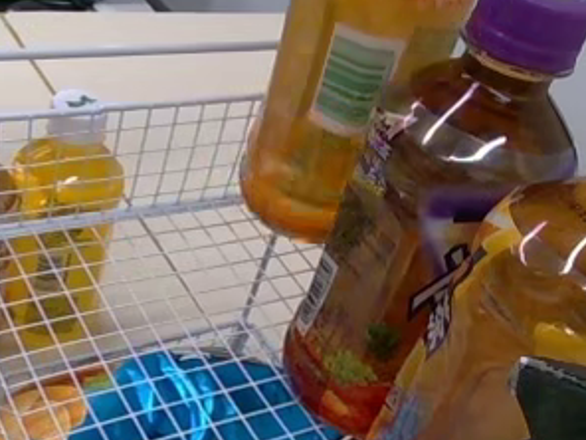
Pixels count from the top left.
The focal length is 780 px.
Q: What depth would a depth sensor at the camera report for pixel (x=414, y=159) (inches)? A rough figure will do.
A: 9 in.
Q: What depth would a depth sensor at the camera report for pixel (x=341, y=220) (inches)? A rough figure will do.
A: 10 in.
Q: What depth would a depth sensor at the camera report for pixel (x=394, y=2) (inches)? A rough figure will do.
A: 10 in.
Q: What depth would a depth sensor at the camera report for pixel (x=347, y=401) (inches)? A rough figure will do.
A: 10 in.
